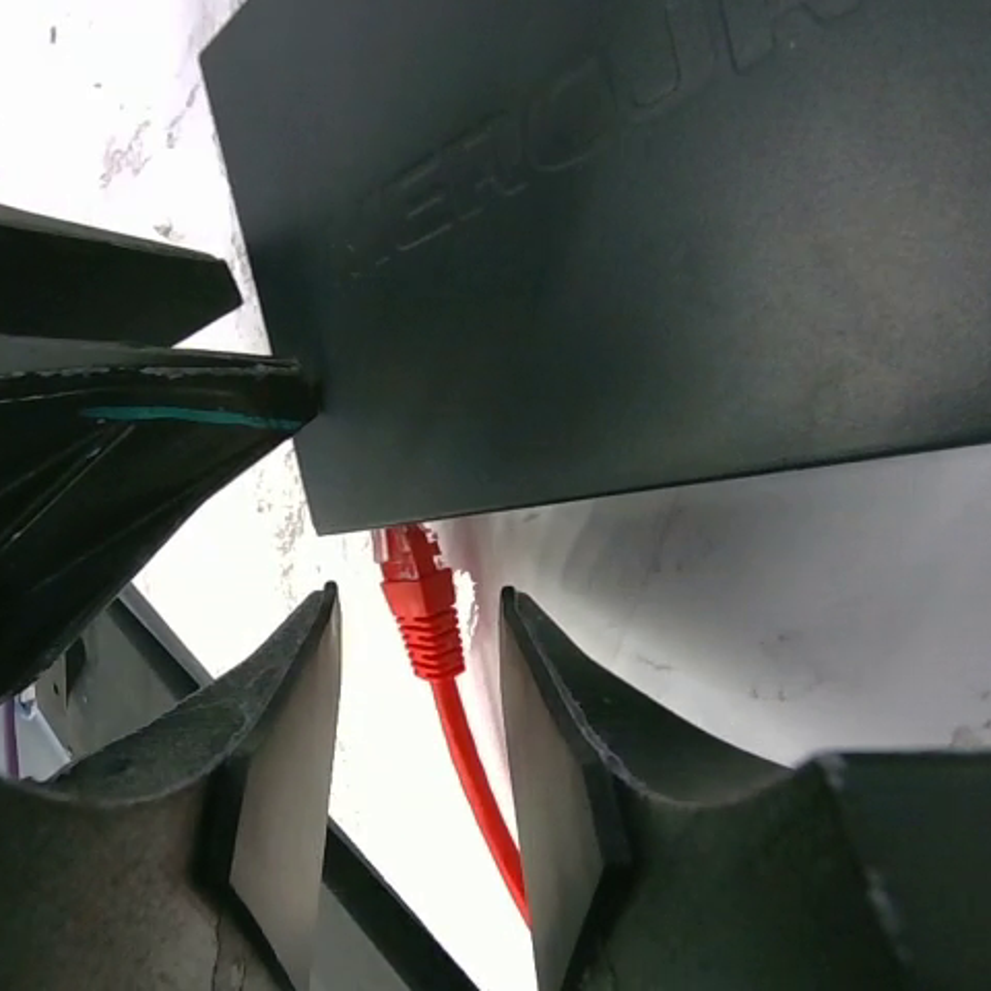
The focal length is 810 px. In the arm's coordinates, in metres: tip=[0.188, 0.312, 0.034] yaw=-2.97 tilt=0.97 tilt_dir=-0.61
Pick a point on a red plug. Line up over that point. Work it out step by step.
Red plug: at (413, 587)
Where the gripper would land: (501, 580)
Error right in the image ≈ -0.009 m
Error up in the image ≈ 0.001 m
Image right, in the arm's axes = (cos(yaw), sin(yaw)) = (cos(-2.97), sin(-2.97)) = (-0.985, -0.171)
Image up, in the arm's axes = (-sin(yaw), cos(yaw)) = (0.171, -0.985)
Move = error right × image right + error up × image up = -0.009 × (-0.985, -0.171) + 0.001 × (0.171, -0.985) = (0.009, 0.001) m
New position = tip + move = (0.188, 0.312) + (0.009, 0.001) = (0.197, 0.313) m
Distance to move = √(0.009² + 0.001²) = 0.009 m
Lined up already (within 0.02 m)? 0.009 < 0.02, so yes
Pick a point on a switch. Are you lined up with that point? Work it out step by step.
Switch: at (702, 269)
Where the gripper would land: (501, 580)
Error right in the image ≈ 0.054 m
Error up in the image ≈ 0.059 m
Image right, in the arm's axes = (cos(yaw), sin(yaw)) = (cos(-2.97), sin(-2.97)) = (-0.985, -0.171)
Image up, in the arm's axes = (-sin(yaw), cos(yaw)) = (0.171, -0.985)
Move = error right × image right + error up × image up = 0.054 × (-0.985, -0.171) + 0.059 × (0.171, -0.985) = (-0.043, -0.067) m
New position = tip + move = (0.188, 0.312) + (-0.043, -0.067) = (0.145, 0.245) m
Distance to move = √((-0.043)² + (-0.067)²) = 0.080 m
Lined up (within 0.02 m)? 0.080 ≥ 0.02, so no
